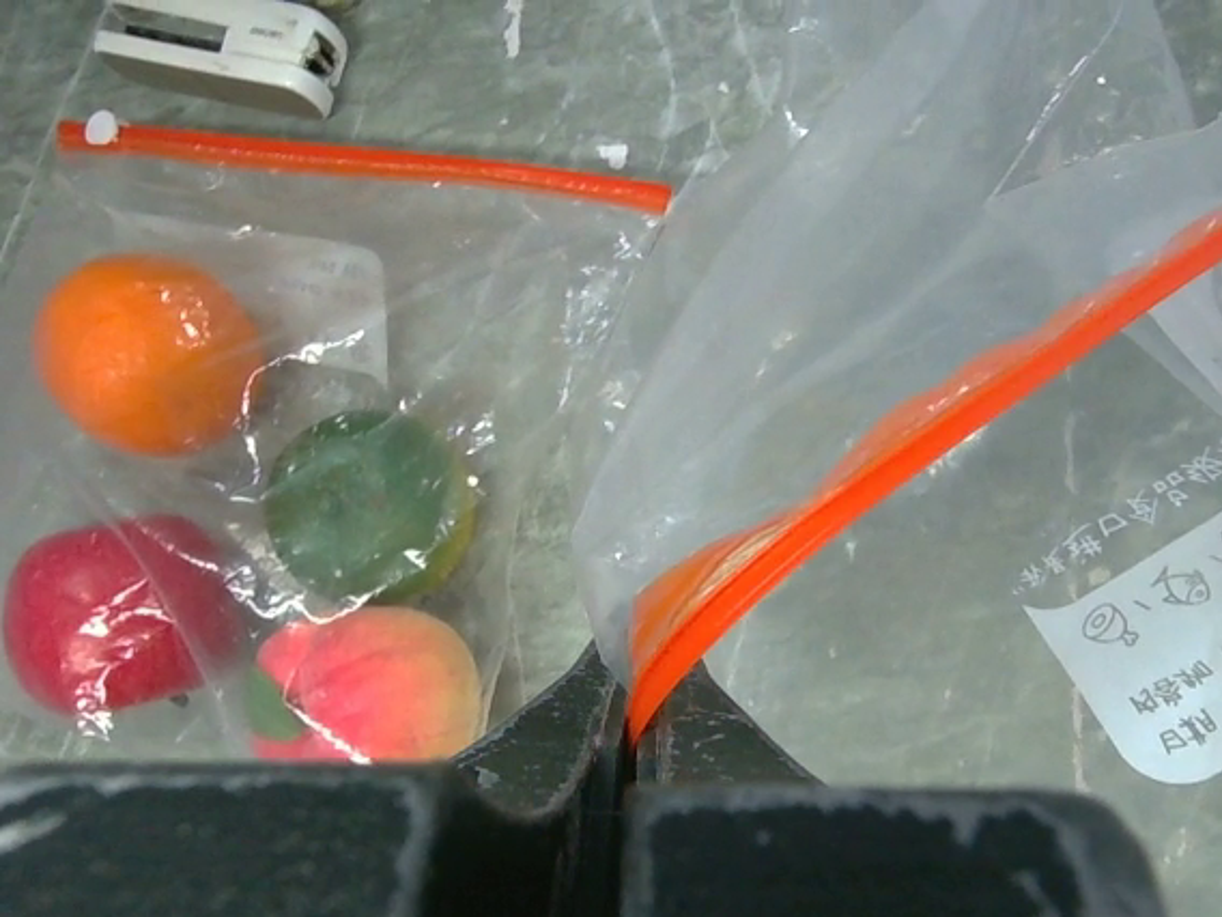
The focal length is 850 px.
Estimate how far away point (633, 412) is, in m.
0.346
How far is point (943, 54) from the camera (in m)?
0.341
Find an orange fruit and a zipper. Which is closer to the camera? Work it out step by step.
Orange fruit: pixel (151, 354), depth ≈ 30.6 cm
Zipper: pixel (136, 140), depth ≈ 34.5 cm
Depths: 30.6 < 34.5
Answer: orange fruit
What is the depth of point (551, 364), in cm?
35.2
